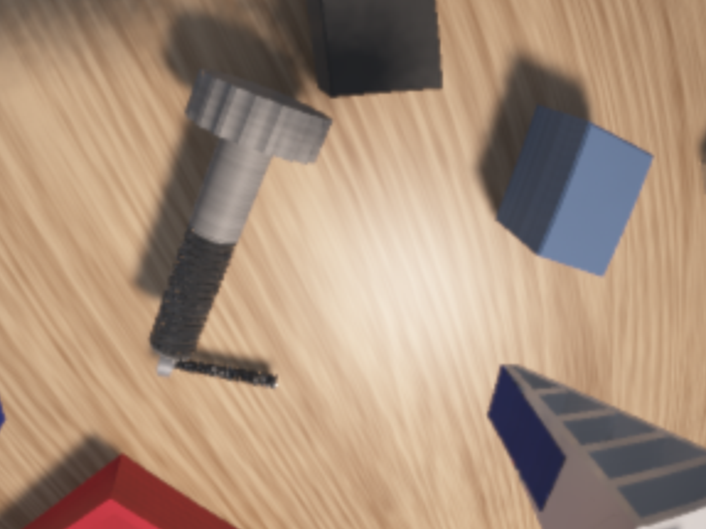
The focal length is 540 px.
What's the z-distance of the cube located at (375, 35) from the camera? -> 126 millimetres
What's the z-distance of the surface at (687, 195) from the camera? -> 199 millimetres
What's the z-distance of the bolt located at (227, 193) from the camera? -> 139 millimetres
What's the z-distance of the block located at (571, 190) from the camera? -> 150 millimetres
What's the z-distance of the surface at (333, 417) from the camera? -> 210 millimetres
What's the z-distance of the surface at (232, 168) from the camera? -> 137 millimetres
